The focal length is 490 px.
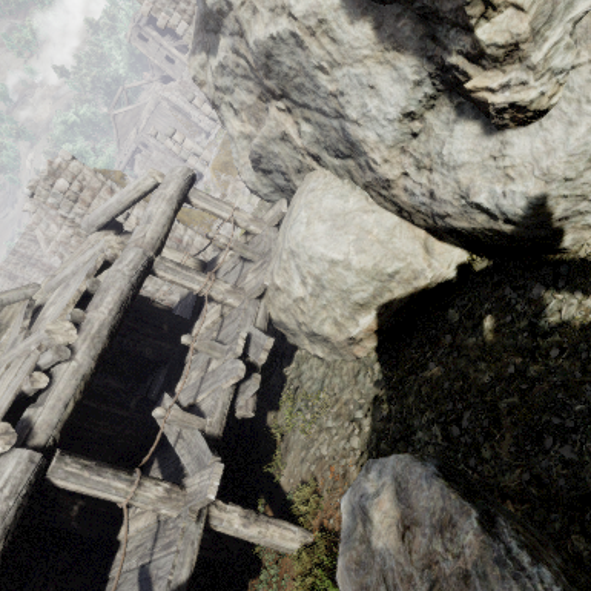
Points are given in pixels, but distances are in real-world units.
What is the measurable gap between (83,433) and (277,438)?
3497 millimetres

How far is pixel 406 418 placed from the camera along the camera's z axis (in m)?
7.18

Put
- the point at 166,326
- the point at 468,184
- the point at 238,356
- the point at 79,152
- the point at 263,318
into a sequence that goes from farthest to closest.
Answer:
the point at 79,152 > the point at 166,326 > the point at 263,318 > the point at 238,356 > the point at 468,184

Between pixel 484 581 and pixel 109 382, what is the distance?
41.6 ft

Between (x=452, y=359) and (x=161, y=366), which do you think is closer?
(x=452, y=359)

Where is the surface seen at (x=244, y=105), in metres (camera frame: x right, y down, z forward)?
(-1.02, -4.06, 10.76)

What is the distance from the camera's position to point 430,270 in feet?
23.9

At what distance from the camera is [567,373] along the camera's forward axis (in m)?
5.17

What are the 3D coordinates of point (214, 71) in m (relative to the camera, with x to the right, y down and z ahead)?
(-1.69, -4.86, 11.05)

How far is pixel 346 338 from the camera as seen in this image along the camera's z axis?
8614 mm

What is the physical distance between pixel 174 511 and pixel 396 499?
4.81m

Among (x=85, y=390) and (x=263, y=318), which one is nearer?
(x=85, y=390)

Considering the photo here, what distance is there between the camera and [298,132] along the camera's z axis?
30.2ft

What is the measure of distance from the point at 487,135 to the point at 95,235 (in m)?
9.48

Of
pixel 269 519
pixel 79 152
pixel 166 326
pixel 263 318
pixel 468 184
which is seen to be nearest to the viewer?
pixel 468 184

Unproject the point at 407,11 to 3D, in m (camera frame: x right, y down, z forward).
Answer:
(1.32, -3.28, 5.60)

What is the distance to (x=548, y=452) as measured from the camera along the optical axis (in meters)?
4.96

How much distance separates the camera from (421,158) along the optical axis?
6750mm

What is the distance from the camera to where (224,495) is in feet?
33.1

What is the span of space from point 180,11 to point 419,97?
2238cm

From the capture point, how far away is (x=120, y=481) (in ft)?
22.4

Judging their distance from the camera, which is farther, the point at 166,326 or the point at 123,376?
the point at 123,376

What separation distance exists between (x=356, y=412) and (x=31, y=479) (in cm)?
460
